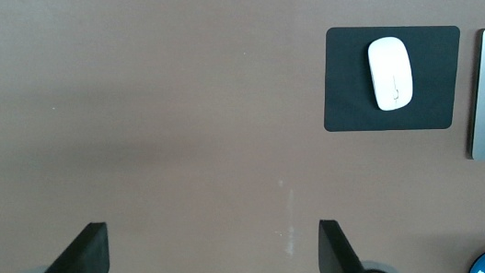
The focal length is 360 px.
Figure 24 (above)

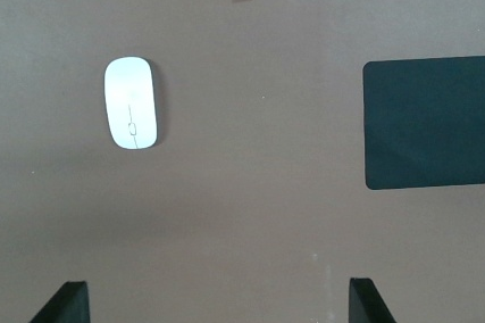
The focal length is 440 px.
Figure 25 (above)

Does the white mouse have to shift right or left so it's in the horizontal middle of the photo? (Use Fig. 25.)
Right

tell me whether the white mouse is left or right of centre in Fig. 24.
Right

